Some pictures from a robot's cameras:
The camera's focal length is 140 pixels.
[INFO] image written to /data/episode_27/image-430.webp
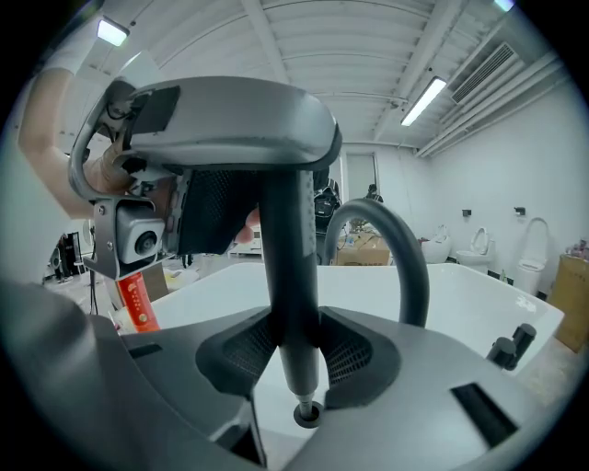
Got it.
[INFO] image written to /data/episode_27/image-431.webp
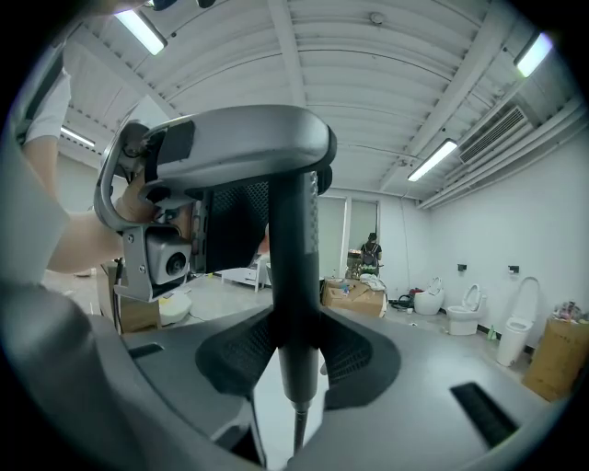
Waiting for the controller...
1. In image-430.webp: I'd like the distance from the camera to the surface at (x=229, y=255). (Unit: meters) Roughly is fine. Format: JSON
{"value_m": 3.8}
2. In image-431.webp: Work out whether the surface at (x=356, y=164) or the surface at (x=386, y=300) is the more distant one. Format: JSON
{"value": "surface at (x=356, y=164)"}
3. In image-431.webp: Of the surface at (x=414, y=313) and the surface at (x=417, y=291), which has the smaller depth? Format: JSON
{"value": "surface at (x=414, y=313)"}
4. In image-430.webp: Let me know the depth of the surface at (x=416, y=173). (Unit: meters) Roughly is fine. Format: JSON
{"value_m": 3.0}
